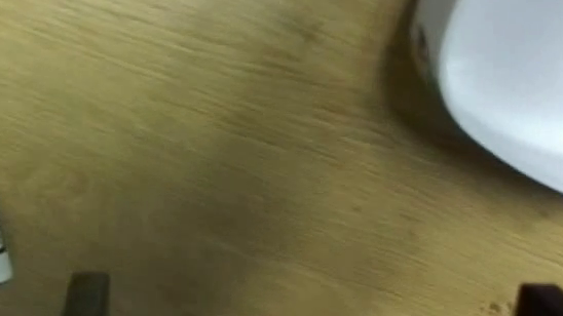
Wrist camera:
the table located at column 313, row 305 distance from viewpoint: 44.9 cm
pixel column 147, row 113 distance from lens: 39.7 cm
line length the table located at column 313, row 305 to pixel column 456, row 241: 8.8 cm
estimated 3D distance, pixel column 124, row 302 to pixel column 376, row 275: 14.8 cm
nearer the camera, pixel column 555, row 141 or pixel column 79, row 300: pixel column 79, row 300
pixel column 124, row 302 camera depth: 42.9 cm
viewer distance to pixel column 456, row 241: 45.2 cm
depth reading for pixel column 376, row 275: 45.0 cm
